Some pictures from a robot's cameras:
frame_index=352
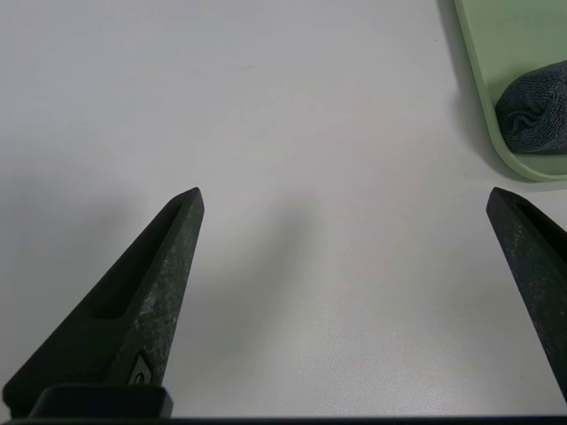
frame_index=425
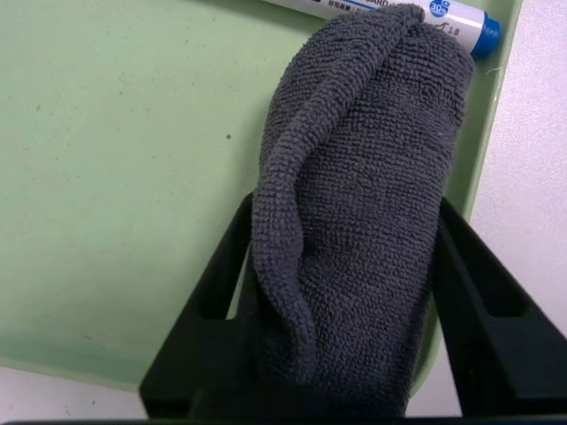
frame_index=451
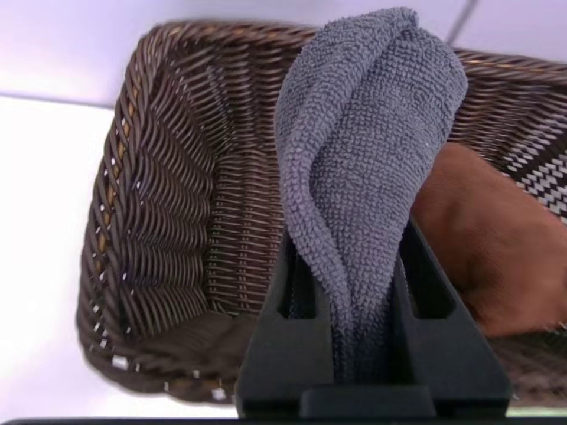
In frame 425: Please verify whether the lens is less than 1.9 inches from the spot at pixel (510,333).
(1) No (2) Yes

1

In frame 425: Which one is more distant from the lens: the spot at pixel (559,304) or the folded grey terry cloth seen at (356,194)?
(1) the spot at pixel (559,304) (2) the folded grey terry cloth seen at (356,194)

1

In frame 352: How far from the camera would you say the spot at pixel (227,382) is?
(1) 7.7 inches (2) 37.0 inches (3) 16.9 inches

1

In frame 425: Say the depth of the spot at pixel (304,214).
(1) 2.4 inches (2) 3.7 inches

2

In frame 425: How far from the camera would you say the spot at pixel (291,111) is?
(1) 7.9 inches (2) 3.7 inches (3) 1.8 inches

2

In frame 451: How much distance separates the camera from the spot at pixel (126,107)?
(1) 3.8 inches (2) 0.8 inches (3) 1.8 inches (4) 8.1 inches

4

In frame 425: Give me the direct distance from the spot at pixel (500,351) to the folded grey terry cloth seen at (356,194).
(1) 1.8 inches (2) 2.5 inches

1

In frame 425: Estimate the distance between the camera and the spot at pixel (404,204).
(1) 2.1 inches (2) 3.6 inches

2

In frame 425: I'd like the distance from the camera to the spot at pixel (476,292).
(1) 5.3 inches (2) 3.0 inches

2

